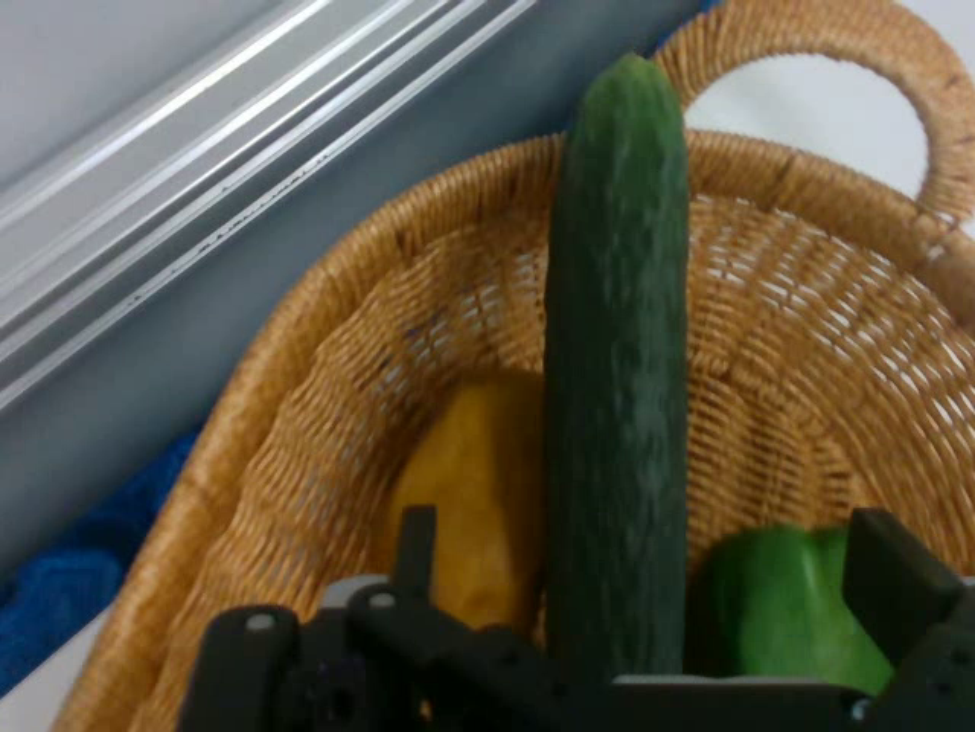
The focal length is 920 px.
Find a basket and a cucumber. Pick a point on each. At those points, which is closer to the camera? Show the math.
Basket: pixel (831, 288), depth ~ 31.4 cm
Cucumber: pixel (617, 250), depth ~ 23.9 cm
Comparison: 23.9 < 31.4
Closer to the camera: cucumber
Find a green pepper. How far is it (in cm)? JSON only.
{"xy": [770, 613], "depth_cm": 24.5}
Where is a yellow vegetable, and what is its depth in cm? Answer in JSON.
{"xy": [476, 465], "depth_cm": 26.6}
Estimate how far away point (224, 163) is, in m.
0.450
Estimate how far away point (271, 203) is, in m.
0.482
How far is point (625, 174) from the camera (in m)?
0.243
